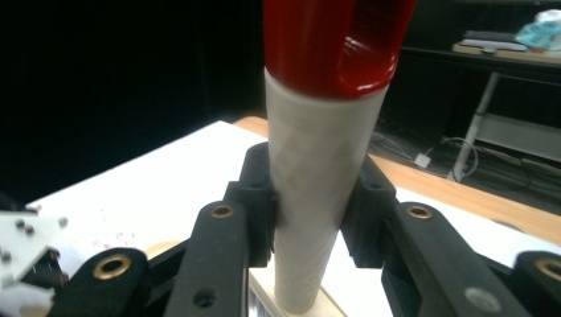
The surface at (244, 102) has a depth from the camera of 1553 mm.
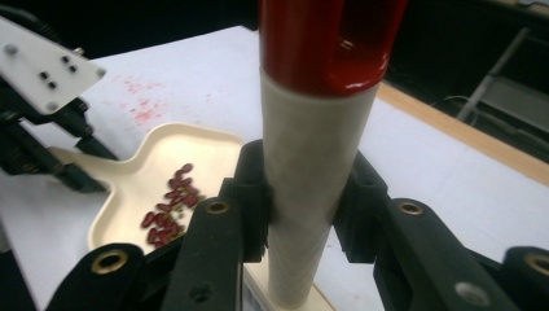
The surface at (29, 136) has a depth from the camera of 215 mm.
